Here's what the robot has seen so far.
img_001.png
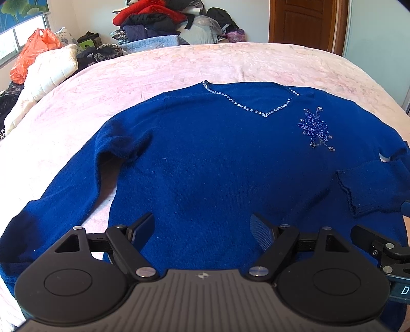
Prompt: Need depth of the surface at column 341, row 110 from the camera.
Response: 0.295 m

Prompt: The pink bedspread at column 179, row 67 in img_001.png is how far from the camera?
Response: 0.487 m

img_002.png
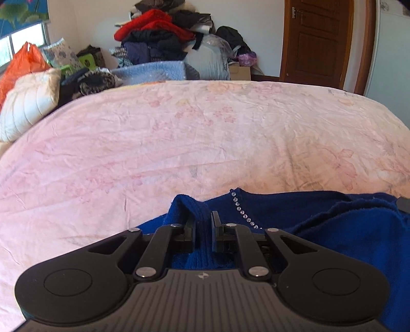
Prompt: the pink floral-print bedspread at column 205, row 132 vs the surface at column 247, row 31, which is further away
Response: the surface at column 247, row 31

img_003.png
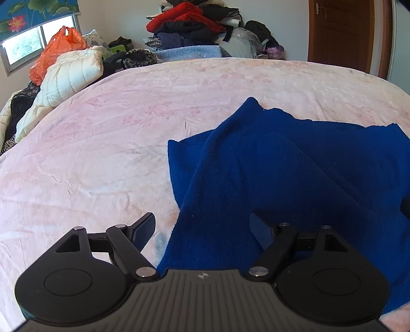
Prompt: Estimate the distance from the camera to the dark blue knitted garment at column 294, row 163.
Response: 0.175 m

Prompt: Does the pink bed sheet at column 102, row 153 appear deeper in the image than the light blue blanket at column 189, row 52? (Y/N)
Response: N

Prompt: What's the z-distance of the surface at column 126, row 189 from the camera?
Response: 0.205 m

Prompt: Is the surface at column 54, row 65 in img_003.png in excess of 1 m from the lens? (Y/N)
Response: N

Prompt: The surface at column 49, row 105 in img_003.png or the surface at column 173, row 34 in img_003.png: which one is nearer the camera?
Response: the surface at column 49, row 105 in img_003.png

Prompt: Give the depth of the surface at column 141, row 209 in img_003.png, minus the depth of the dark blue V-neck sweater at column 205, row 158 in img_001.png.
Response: -0.064 m

